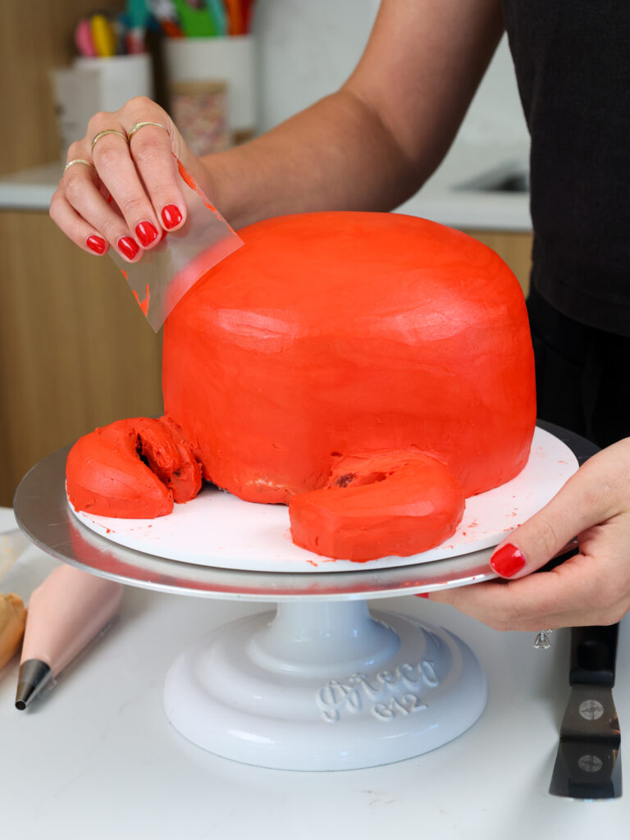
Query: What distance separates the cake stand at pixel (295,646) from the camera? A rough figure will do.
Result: around 84 cm
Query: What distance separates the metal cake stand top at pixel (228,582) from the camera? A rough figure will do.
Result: around 73 cm
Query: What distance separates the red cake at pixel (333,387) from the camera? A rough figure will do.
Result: around 78 cm
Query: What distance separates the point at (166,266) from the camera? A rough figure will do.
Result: around 83 cm
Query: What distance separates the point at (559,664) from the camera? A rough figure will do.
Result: around 88 cm
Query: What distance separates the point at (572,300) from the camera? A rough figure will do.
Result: around 99 cm
